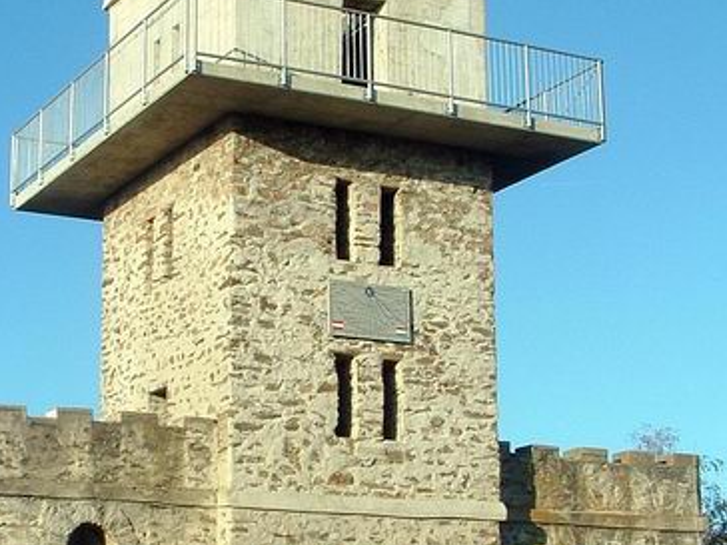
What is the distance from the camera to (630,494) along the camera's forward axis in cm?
2548

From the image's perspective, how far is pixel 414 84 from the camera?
958 inches

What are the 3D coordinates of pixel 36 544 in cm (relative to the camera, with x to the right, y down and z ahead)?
(-389, 324, 2122)

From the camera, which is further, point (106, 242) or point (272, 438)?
point (106, 242)

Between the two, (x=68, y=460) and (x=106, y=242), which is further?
(x=106, y=242)

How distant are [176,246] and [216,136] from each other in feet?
5.76

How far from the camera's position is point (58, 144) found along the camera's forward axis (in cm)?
2546

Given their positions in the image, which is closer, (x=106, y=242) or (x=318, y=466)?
(x=318, y=466)

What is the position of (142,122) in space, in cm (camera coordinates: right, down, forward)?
(-287, -195, 2336)

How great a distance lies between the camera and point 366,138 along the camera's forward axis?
24.1 m

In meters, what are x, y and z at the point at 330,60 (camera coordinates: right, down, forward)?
(-0.44, -2.77, 23.72)

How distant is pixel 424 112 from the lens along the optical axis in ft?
76.2

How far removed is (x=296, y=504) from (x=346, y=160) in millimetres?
4626

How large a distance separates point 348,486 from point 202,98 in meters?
5.22

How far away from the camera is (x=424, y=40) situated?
2458cm

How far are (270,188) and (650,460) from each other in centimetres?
699

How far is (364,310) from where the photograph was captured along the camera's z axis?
76.9ft

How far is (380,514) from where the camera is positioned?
22.9 m

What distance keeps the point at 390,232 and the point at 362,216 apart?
23.3 inches

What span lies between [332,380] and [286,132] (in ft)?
10.7

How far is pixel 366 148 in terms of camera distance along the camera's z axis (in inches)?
947
